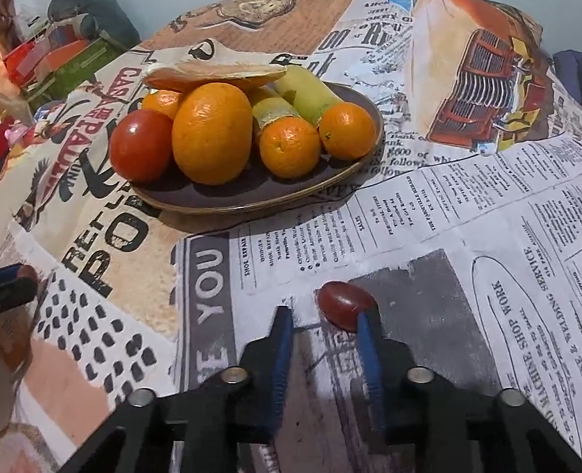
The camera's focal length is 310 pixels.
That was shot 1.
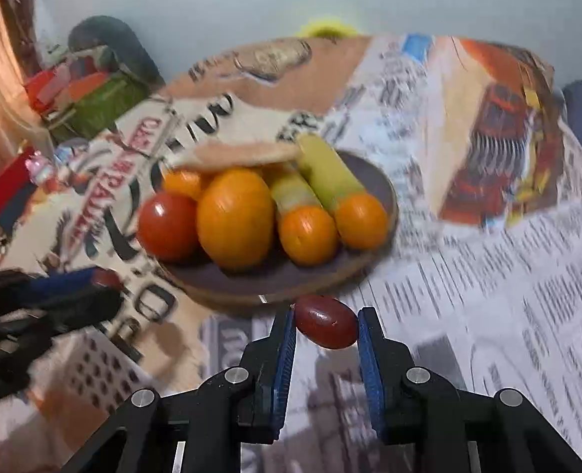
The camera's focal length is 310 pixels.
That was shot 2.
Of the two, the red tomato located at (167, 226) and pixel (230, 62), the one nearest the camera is the red tomato located at (167, 226).
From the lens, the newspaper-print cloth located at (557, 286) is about fourteen centimetres away.
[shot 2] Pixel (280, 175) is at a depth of twenty-three centimetres.
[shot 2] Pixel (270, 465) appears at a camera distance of thirteen centimetres.
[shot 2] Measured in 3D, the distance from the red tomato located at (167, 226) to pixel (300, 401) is thirteen centimetres.
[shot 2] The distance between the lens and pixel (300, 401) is fifteen centimetres.
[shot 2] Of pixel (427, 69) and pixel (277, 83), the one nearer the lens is pixel (427, 69).
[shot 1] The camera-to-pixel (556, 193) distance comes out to fourteen centimetres.
